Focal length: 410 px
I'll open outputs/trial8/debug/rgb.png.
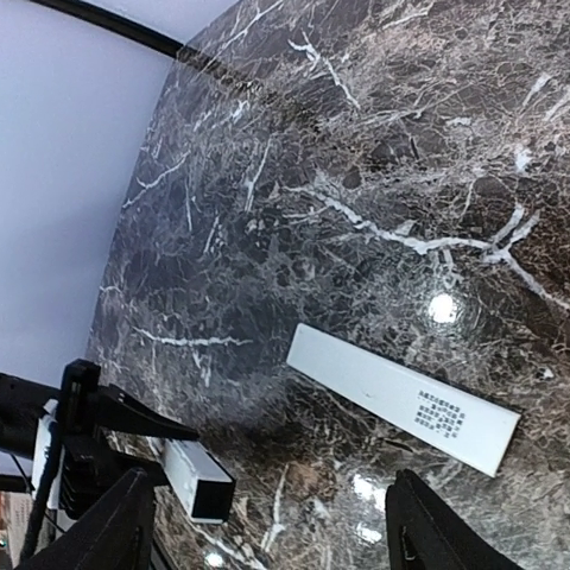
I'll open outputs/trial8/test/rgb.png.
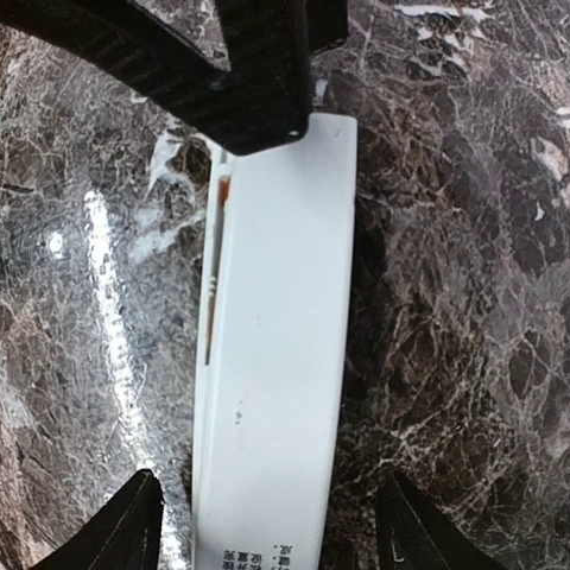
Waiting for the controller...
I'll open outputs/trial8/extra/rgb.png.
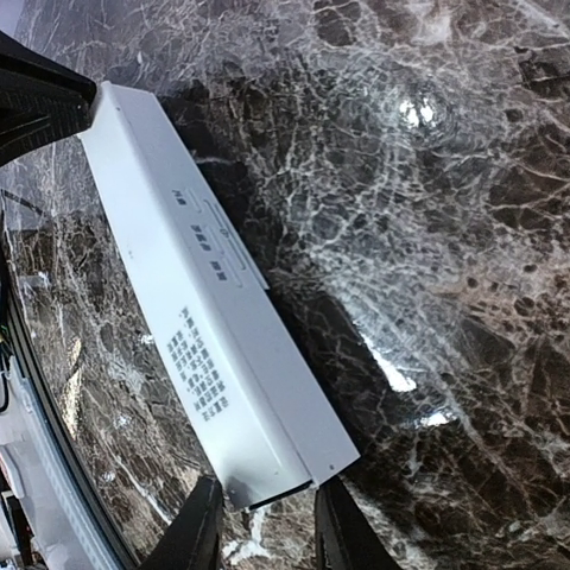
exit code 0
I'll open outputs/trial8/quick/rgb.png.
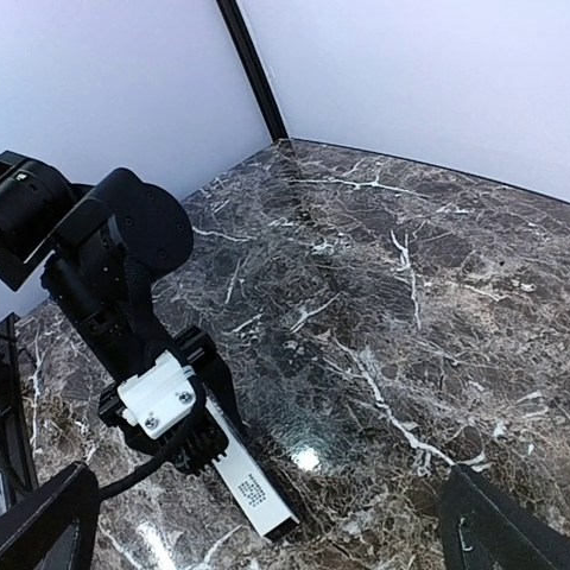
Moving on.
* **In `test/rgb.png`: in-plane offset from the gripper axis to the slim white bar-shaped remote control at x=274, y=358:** Right 0.0 inches, then up 1.5 inches.
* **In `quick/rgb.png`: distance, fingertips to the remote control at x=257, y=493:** 8.5 inches.
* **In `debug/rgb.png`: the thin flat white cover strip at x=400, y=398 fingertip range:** 4.4 inches.
